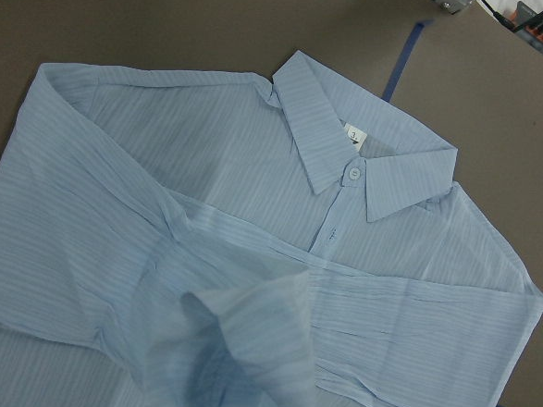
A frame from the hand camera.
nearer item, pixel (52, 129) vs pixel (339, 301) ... Pixel (52, 129)
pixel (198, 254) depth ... 0.38 m
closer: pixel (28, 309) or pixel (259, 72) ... Pixel (28, 309)
